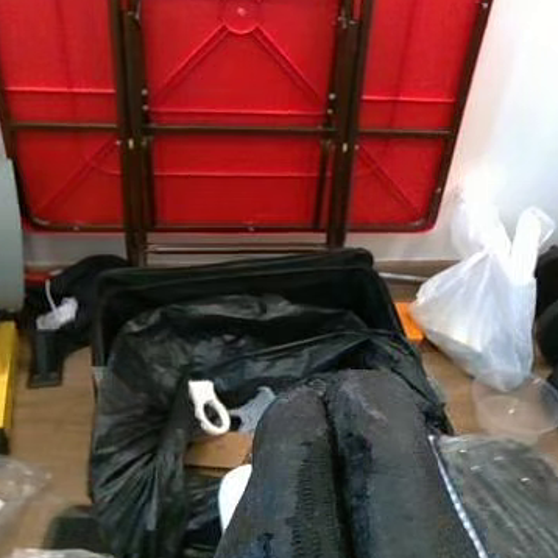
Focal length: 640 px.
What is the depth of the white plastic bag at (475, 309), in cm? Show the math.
Real size ≈ 34.1 cm
Edges: (466, 369), (492, 204)
Size in the image = sqrt((492 - 466)^2 + (369 - 204)^2) = 167 px
Distance from the camera = focal length * real size / size in the image = 640 * 34.1 / 167 = 130.7 cm
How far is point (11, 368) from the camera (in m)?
1.178
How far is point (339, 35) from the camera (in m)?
1.056
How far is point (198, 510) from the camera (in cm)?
82.1
